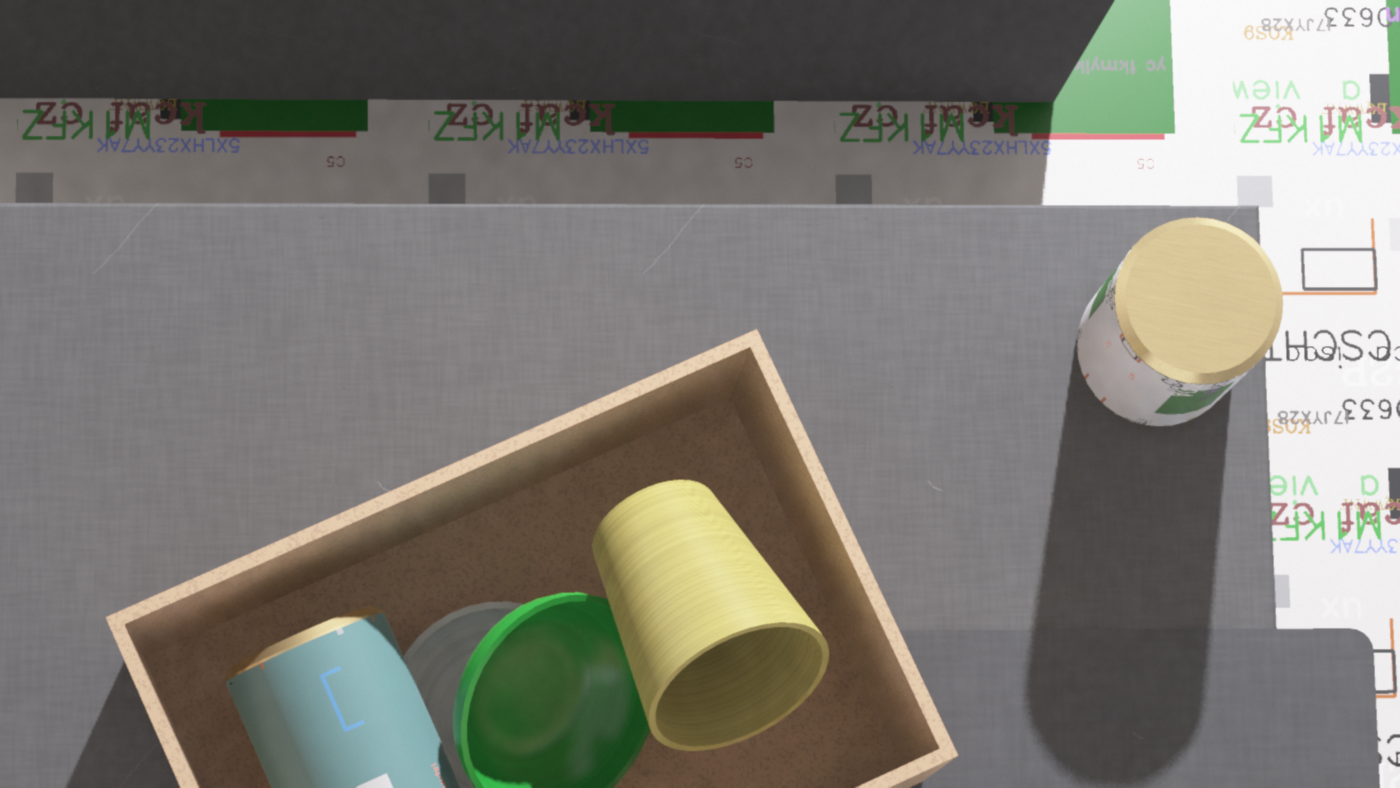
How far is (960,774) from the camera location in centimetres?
175.7

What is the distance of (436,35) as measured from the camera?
231.1 centimetres

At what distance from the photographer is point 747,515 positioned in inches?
69.67

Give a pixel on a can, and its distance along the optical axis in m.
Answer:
(1180, 321), 1.690 m

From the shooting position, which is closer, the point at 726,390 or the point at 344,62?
the point at 726,390

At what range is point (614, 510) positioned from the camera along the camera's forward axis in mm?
1664

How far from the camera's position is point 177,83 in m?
2.407

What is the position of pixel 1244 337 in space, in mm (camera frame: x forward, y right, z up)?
(1691, 236, 24)

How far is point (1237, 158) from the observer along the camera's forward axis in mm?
2482

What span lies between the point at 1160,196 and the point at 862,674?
0.795m

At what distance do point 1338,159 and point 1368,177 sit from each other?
0.022 meters

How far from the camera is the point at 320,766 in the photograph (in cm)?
164.3

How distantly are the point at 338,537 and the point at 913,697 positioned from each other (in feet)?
0.830

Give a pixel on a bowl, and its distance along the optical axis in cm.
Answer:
(550, 699), 170.9 cm

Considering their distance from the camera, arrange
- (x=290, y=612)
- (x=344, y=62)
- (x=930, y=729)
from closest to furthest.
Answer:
1. (x=930, y=729)
2. (x=290, y=612)
3. (x=344, y=62)

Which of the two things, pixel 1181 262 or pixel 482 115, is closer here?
pixel 1181 262

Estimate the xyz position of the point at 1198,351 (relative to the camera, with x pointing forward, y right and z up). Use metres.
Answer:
(1.688, 0.216, 0.018)

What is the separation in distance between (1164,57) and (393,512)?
970 mm

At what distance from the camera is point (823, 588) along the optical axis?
5.756 feet
